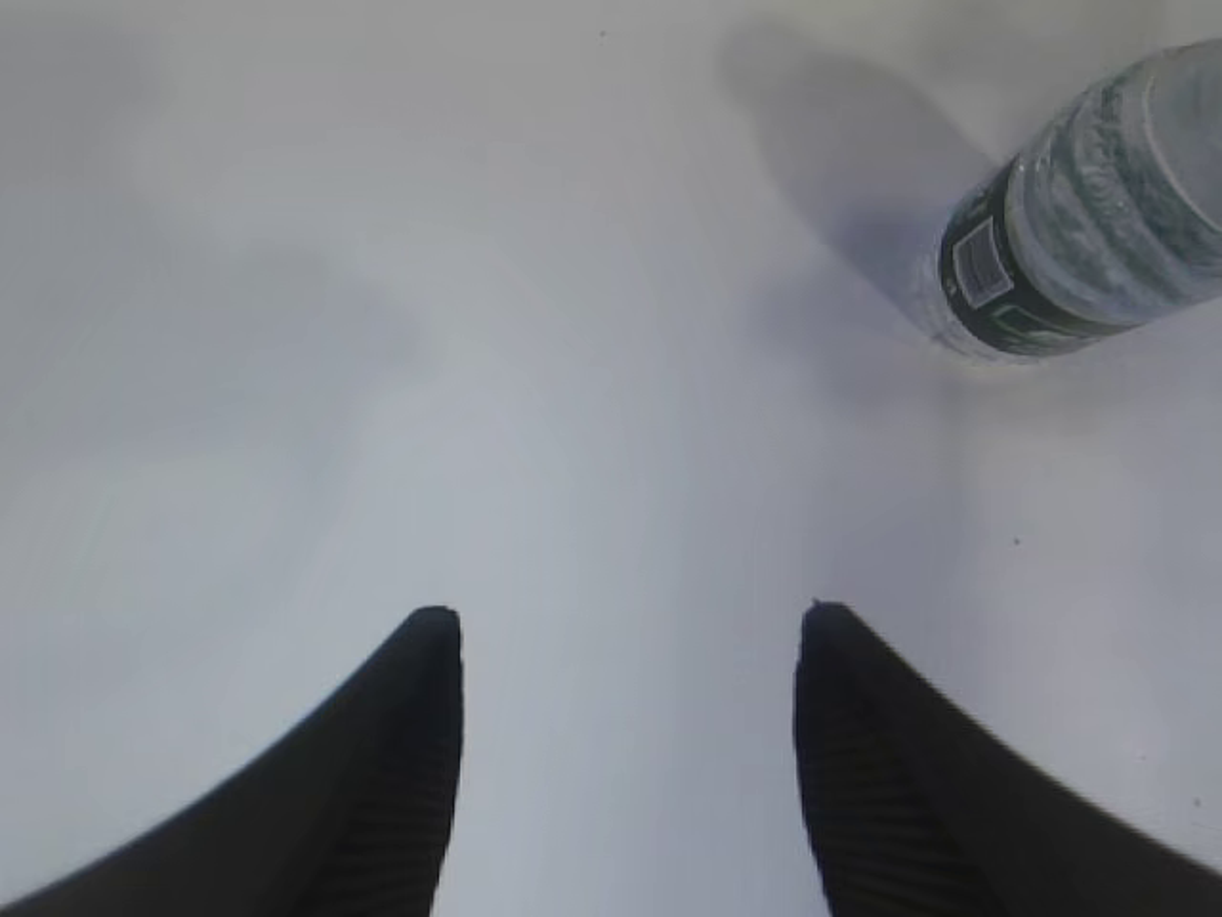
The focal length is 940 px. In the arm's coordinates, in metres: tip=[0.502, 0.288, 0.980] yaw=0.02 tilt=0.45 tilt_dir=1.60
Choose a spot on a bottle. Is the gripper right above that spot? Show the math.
Bottle: pixel (1093, 239)
Going straight down, the gripper lands at: (621, 572)
Gap right in the picture ≈ 0.111 m
Gap up in the picture ≈ 0.086 m
Picture right, in the arm's axes = (cos(yaw), sin(yaw)) = (cos(0.02), sin(0.02)) = (1.000, 0.020)
Picture up, in the arm's axes = (-sin(yaw), cos(yaw)) = (-0.020, 1.000)
Move = gap right × picture right + gap up × picture up = 0.111 × (1.000, 0.020) + 0.086 × (-0.020, 1.000) = (0.109, 0.088) m
Target = tip + move = (0.502, 0.288) + (0.109, 0.088) = (0.611, 0.376) m
Distance to move = √(0.109² + 0.088²) = 0.140 m
Lined up (within 0.02 m)? 0.140 ≥ 0.02, so no
